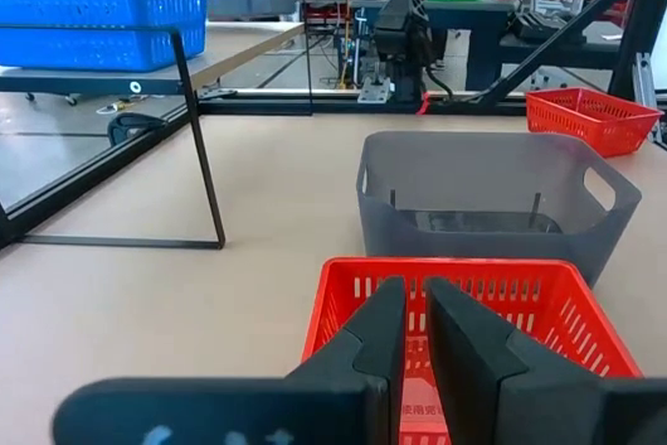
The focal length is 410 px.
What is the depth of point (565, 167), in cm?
38.6
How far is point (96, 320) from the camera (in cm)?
30.0
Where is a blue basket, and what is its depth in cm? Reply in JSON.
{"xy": [35, 48], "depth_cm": 34.7}
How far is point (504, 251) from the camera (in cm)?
29.0
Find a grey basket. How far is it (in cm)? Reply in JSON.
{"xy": [452, 187], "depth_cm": 41.3}
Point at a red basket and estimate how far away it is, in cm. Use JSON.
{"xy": [610, 135], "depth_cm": 55.4}
